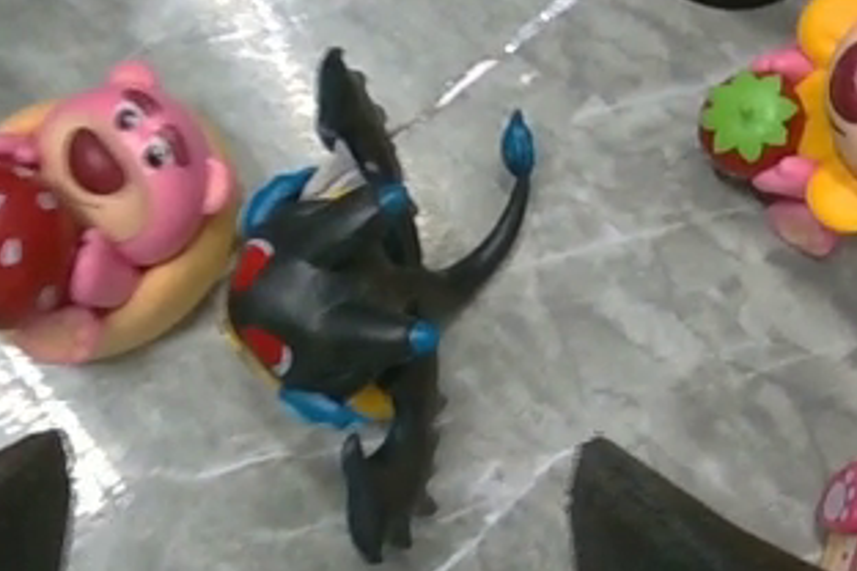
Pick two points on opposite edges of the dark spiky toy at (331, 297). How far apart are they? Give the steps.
Physical size ≈ 3.8 cm
Endpoints: (235, 266), (443, 334)
Apparent size = sqrt((443 - 235)^2 + (334 - 266)^2) = 219 px
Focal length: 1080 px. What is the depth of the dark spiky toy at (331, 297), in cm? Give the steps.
Distance = focal length * physical size / apparent size = 1080 * 3.8 / 219 = 18.7 cm
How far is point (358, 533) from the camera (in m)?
0.20
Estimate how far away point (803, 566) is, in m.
0.10
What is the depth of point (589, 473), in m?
0.14
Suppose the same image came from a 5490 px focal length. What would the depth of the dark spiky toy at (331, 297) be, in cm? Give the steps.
Distance = focal length * physical size / apparent size = 5490 * 3.8 / 219 = 95.3 cm
